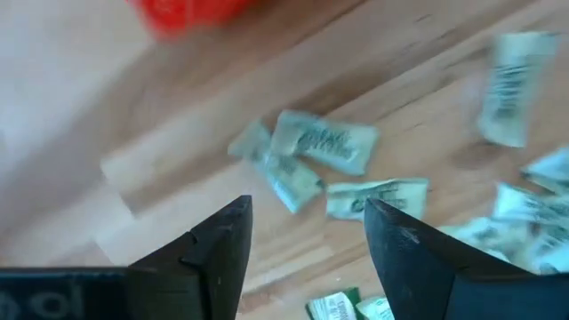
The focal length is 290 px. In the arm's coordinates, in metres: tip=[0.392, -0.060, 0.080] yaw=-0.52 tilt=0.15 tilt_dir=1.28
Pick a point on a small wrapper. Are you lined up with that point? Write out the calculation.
Small wrapper: at (336, 142)
Going straight down, the gripper lands at: (307, 168)
Offset right in the picture ~ 0.018 m
Offset up in the picture ~ 0.017 m
Picture right, in the arm's axes = (cos(yaw), sin(yaw)) = (cos(-0.52), sin(-0.52)) = (0.868, -0.497)
Picture up, in the arm's axes = (-sin(yaw), cos(yaw)) = (0.497, 0.868)
Move = offset right * picture right + offset up * picture up = 0.018 * (0.868, -0.497) + 0.017 * (0.497, 0.868) = (0.024, 0.006) m
Target = tip + move = (0.392, -0.060) + (0.024, 0.006) = (0.416, -0.054) m
Distance to move = sqrt(0.024**2 + 0.006**2) = 0.025 m
Lined up (within 0.02 m)? 0.025 >= 0.02, so no
